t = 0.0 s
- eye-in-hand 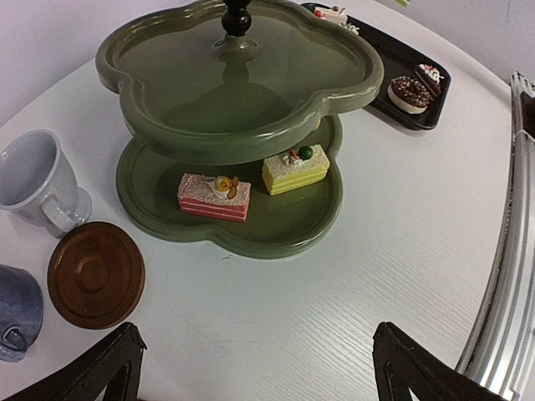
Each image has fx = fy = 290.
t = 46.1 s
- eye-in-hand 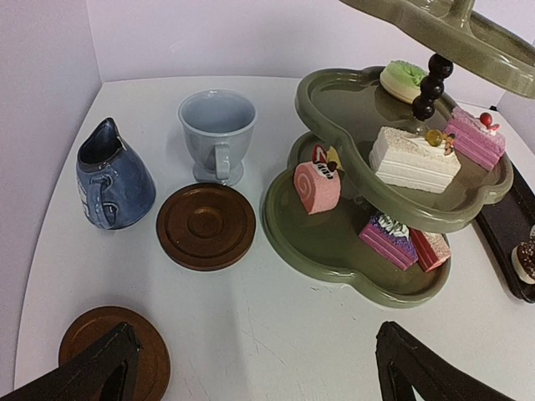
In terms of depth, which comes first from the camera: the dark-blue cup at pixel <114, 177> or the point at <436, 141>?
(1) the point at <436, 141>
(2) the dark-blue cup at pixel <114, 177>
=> 1
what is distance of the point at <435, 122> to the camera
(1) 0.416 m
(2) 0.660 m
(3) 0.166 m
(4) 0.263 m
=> 4
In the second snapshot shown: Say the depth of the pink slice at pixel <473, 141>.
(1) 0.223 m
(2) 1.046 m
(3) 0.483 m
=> 1
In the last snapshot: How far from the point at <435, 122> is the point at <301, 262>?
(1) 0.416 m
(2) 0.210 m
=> 2
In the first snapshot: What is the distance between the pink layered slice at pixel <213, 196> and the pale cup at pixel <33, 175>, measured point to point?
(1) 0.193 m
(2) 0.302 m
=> 1
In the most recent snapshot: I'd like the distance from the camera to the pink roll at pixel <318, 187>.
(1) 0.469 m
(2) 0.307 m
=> 2
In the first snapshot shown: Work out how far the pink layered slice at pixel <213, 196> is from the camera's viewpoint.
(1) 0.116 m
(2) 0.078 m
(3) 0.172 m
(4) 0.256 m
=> 4
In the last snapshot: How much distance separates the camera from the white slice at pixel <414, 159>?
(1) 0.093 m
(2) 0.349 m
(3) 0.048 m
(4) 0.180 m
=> 4
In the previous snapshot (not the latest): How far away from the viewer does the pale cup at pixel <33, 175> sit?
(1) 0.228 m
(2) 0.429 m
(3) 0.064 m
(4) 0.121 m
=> 1
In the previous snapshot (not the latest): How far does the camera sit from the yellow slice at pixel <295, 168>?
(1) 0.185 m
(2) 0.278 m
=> 2
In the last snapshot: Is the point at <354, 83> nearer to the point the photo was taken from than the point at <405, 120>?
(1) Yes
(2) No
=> 2
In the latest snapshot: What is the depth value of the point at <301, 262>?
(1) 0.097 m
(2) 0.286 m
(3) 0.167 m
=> 2
